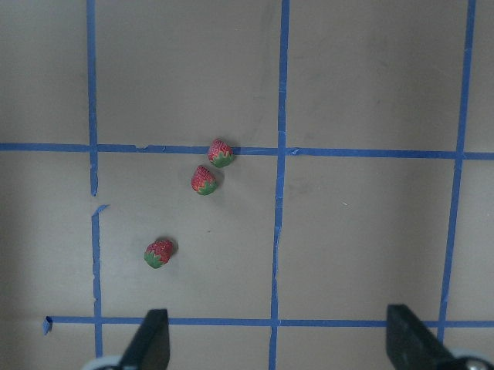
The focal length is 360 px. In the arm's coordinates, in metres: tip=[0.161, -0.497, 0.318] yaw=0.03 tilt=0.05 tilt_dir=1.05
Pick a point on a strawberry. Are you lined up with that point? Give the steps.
Strawberry: pixel (220, 153)
Where the gripper would land: (253, 214)
Error right in the image ~ -0.041 m
Error up in the image ~ 0.081 m
Image right, in the arm's axes = (cos(yaw), sin(yaw)) = (cos(0.03), sin(0.03)) = (1.000, 0.030)
Image up, in the arm's axes = (-sin(yaw), cos(yaw)) = (-0.030, 1.000)
Move = error right * image right + error up * image up = -0.041 * (1.000, 0.030) + 0.081 * (-0.030, 1.000) = (-0.043, 0.080) m
Target = tip + move = (0.161, -0.497) + (-0.043, 0.080) = (0.118, -0.417) m
Distance to move = sqrt((-0.043)**2 + 0.080**2) = 0.091 m
Lined up (within 0.02 m)? 0.091 >= 0.02, so no
